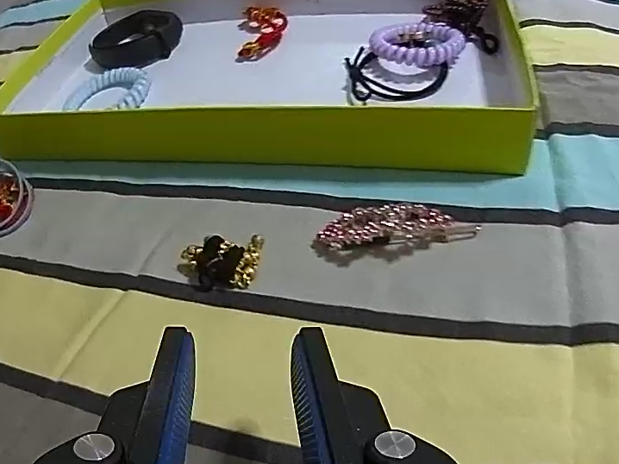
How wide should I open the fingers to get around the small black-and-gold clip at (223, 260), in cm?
Looks like 2.0 centimetres.
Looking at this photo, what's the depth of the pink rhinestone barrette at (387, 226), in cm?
19.5 centimetres.
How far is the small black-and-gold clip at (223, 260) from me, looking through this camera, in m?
Maybe 0.196 metres.
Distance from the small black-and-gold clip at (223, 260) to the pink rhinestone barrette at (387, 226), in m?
Roughly 0.063 metres.
